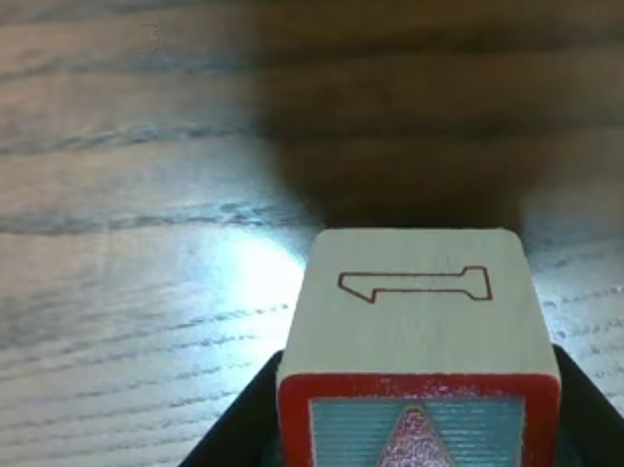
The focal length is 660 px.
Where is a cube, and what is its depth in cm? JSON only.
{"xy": [417, 377], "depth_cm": 6.7}
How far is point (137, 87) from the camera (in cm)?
10.4
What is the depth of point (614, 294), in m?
0.115
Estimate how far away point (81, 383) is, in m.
0.122
